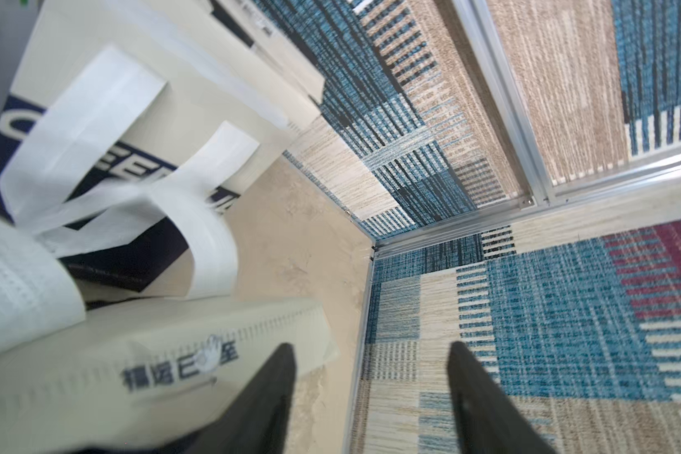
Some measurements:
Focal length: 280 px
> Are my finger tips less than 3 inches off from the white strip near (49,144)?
nope
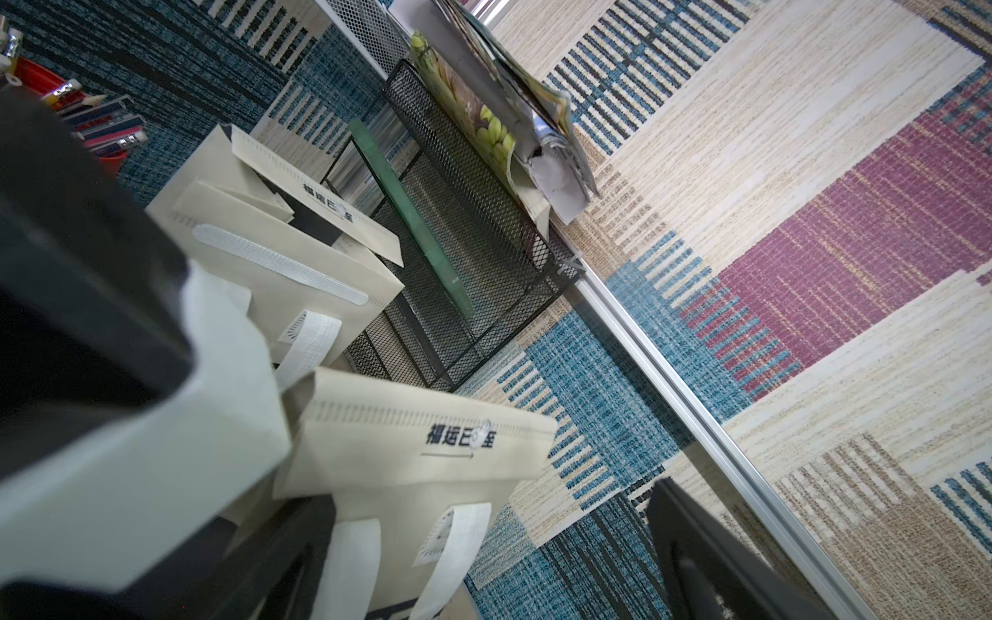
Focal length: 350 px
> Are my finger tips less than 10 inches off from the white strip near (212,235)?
yep
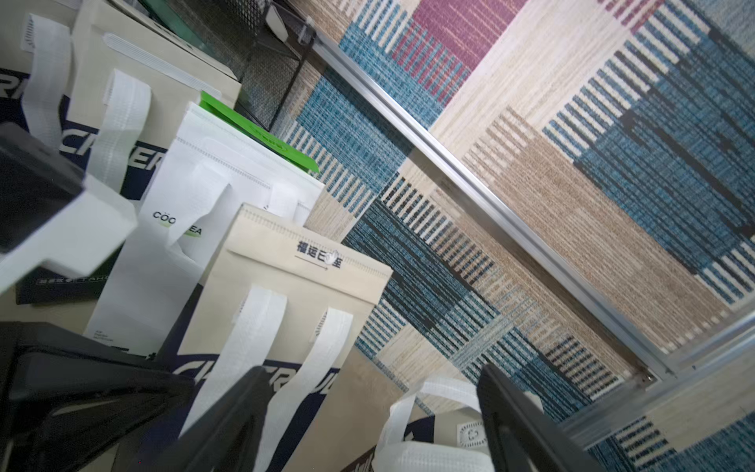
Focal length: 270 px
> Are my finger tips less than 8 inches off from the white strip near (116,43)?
nope
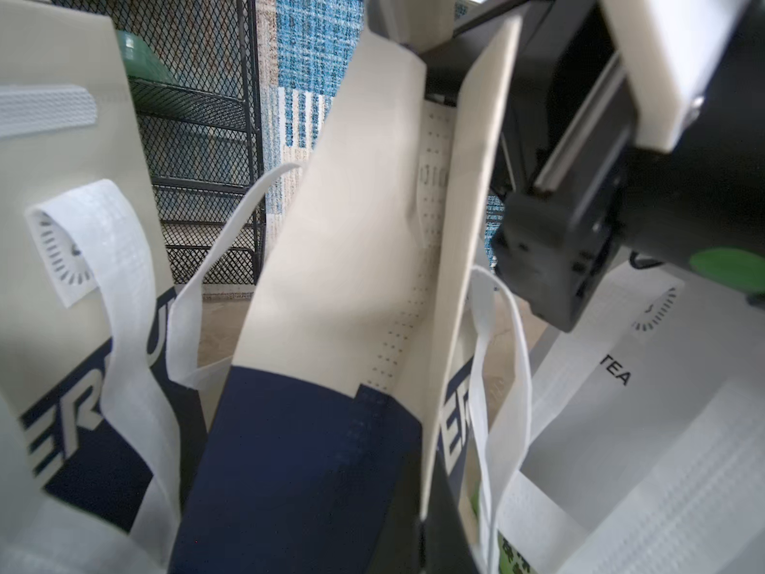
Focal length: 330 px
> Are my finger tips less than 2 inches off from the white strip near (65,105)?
nope
